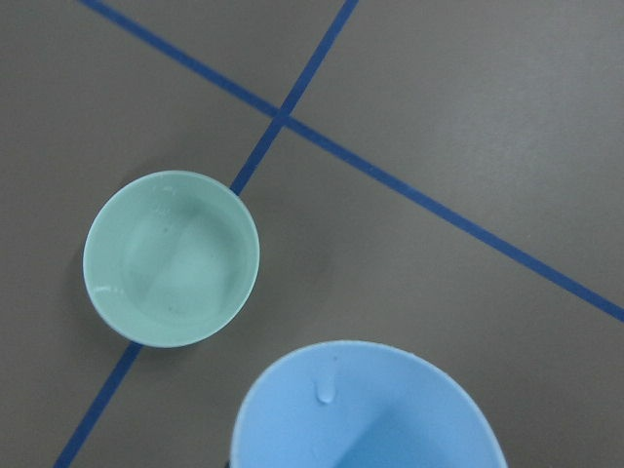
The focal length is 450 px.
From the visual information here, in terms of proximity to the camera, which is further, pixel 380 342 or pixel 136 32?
pixel 136 32

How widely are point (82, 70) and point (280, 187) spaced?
7.91 inches

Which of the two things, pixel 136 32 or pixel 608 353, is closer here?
pixel 608 353

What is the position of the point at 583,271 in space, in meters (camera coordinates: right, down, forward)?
(0.232, 0.033, 0.383)

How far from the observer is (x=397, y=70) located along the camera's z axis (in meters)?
0.408

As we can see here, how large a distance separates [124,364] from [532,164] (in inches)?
15.01

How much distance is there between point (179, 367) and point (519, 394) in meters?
0.271

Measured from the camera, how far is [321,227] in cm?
37.8

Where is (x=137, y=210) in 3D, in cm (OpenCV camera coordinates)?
(-13.1, -1.7, 33.9)

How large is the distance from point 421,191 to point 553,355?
0.565ft

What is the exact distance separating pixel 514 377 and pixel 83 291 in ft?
1.155

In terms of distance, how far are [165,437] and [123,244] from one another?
150mm

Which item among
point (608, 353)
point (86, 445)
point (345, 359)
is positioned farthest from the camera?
point (608, 353)

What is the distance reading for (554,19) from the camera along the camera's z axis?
0.426 m

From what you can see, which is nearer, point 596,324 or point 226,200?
point 226,200

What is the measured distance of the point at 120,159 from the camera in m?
0.378

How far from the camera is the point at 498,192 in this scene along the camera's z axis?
0.392 m

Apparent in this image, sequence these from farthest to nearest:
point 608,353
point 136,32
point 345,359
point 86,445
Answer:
point 136,32 → point 608,353 → point 86,445 → point 345,359

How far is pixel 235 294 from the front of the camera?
0.340 m

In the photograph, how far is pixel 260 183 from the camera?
38.2cm

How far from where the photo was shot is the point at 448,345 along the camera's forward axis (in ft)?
1.199

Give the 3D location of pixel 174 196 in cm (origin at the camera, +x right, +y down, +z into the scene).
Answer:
(-10.4, -2.7, 34.0)

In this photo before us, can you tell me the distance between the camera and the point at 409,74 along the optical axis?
1.337 ft
